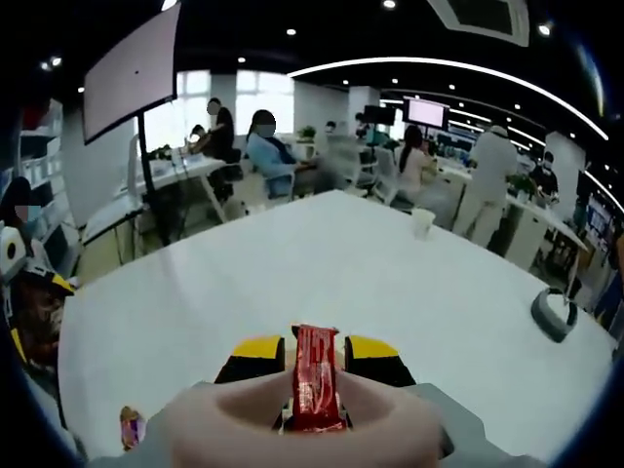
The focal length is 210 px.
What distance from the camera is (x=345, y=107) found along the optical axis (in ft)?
17.712

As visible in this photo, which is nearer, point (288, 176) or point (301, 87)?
point (288, 176)

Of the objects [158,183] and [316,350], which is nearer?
[316,350]

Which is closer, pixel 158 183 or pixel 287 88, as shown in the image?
pixel 158 183

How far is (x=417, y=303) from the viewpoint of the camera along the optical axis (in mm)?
360

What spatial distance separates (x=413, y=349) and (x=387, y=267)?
219 millimetres

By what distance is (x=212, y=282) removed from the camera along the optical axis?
393mm

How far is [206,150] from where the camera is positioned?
221.1 cm

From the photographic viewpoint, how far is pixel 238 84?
3.438 meters

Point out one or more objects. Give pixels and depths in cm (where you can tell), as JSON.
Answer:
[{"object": "grey headset", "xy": [553, 316]}, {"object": "red candy bar", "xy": [314, 385], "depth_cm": 8.7}, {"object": "paper cup", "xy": [423, 224], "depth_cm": 55.7}]

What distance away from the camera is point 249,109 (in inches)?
153.88

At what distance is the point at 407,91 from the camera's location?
4.157 meters

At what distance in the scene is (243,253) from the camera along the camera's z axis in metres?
0.491

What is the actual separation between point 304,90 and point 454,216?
4.871 metres

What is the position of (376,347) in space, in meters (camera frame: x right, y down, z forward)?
(0.030, 0.052, 0.089)

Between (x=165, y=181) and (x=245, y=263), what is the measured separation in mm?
1711

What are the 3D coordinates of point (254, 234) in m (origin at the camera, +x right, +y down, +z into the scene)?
(-0.172, -0.019, 0.568)

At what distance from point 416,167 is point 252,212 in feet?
6.376
